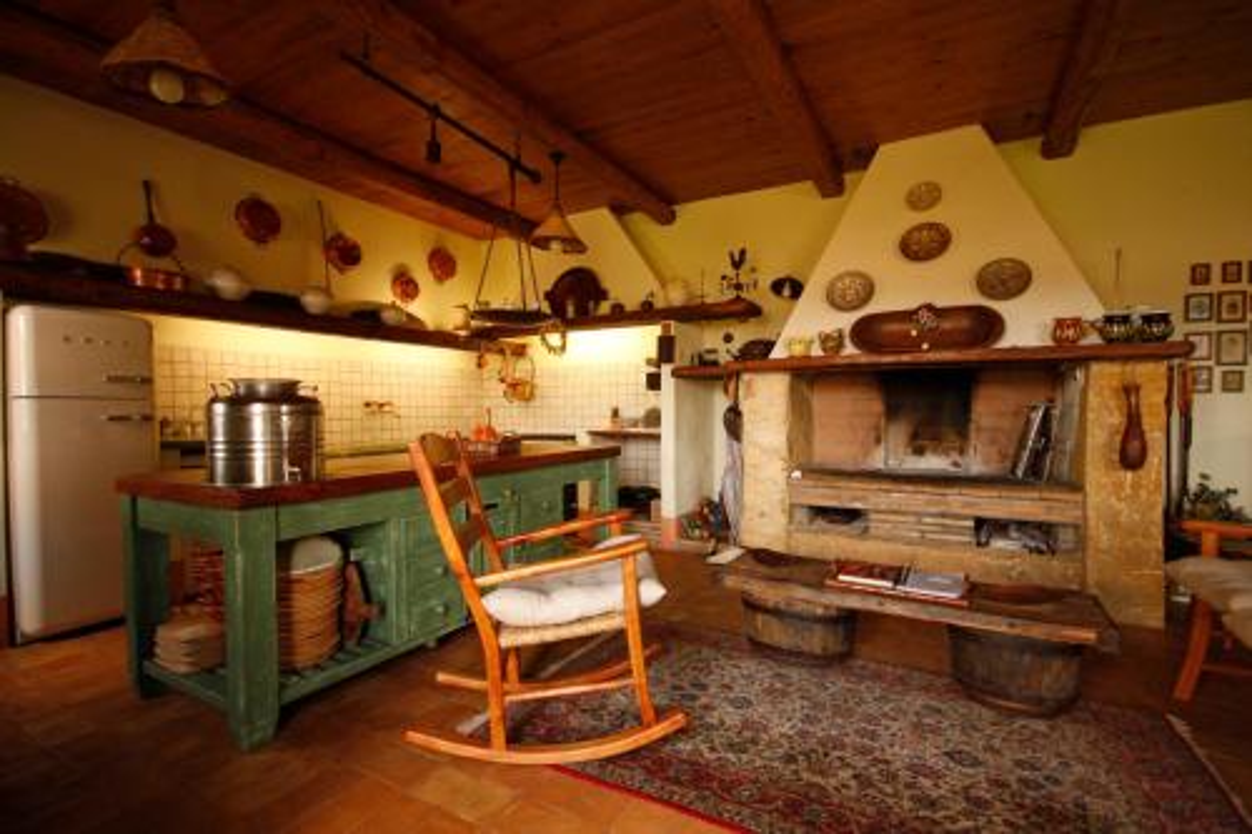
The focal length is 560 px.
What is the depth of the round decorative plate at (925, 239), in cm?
355.1
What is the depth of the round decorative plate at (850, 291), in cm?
372.3
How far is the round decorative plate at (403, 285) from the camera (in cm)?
487.7
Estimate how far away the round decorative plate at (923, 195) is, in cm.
357.8
